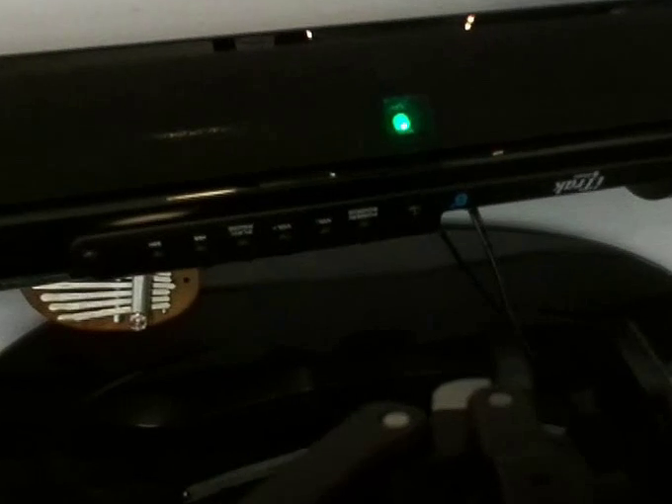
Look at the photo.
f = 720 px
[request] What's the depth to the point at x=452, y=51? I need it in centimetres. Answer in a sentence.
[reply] From where the picture was taken, the point at x=452, y=51 is about 25.8 centimetres away.
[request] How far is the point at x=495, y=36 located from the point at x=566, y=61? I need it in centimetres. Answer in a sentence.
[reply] The straight-line distance between the point at x=495, y=36 and the point at x=566, y=61 is 2.7 centimetres.
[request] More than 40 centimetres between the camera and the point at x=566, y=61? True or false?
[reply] false
